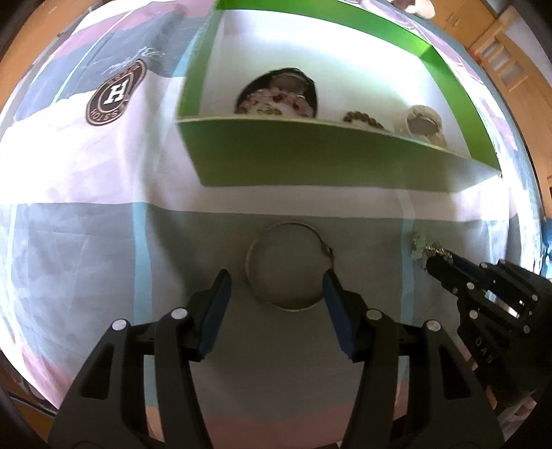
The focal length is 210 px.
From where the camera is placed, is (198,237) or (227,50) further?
(227,50)

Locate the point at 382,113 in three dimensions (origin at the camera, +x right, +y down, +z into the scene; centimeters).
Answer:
(11.3, -11.4, 18.5)

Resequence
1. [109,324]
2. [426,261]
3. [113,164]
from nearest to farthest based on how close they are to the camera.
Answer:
[109,324], [113,164], [426,261]

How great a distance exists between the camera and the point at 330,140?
91mm

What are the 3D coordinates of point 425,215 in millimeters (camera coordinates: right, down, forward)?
(146, -5, 169)

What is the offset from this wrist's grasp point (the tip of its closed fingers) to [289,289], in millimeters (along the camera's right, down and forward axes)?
(9, 11, 3)

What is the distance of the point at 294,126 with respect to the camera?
80 millimetres

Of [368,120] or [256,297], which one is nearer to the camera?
[256,297]

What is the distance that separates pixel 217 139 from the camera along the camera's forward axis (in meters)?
0.09

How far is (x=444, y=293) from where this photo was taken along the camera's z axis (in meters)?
0.16

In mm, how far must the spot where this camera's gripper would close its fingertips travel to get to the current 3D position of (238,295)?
27

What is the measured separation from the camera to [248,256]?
13.4 centimetres

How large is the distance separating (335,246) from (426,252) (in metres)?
0.10

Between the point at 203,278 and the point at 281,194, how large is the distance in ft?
0.25

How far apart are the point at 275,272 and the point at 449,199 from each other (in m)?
0.21

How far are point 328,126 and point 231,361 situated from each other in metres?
0.15

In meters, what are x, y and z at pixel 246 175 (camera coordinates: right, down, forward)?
(-0.018, -0.027, 0.127)

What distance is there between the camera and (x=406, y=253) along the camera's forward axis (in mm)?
156

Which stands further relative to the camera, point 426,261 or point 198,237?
point 426,261

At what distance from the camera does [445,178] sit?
14.0 cm

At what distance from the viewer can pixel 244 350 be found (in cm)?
12.0

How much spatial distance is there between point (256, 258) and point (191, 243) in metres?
0.04

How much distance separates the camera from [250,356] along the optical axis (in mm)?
119

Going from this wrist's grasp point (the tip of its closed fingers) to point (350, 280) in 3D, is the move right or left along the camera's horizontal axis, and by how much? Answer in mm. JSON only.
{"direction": "right", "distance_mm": 54}

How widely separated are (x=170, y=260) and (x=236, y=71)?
0.571ft

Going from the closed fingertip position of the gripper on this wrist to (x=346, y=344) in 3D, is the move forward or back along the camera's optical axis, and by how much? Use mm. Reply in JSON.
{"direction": "back", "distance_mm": 62}

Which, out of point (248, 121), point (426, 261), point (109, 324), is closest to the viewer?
point (248, 121)
